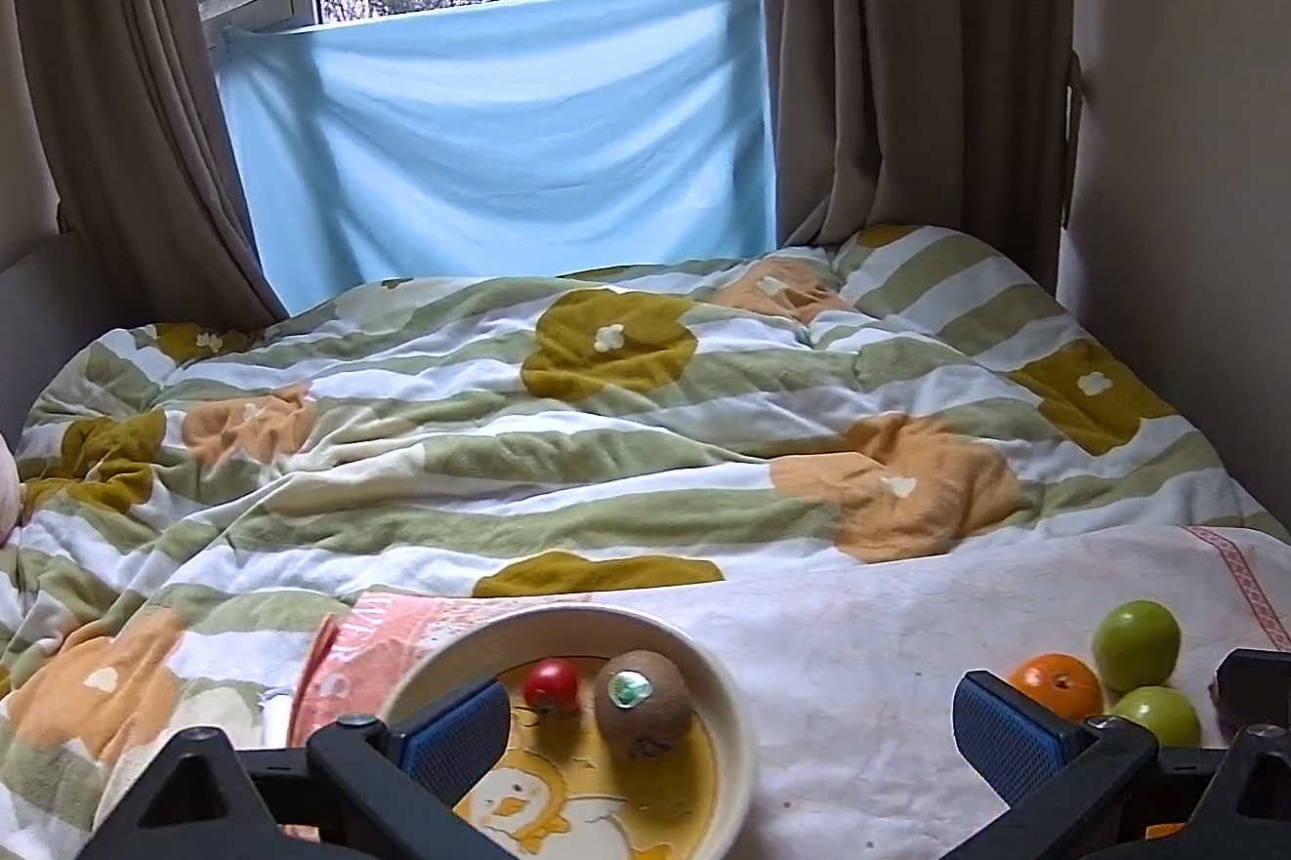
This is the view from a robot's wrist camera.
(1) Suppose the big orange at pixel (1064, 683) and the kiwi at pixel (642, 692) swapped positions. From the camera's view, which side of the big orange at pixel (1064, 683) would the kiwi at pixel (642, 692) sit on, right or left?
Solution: Right
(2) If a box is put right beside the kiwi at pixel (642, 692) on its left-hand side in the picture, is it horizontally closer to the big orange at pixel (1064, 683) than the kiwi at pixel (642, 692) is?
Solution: No
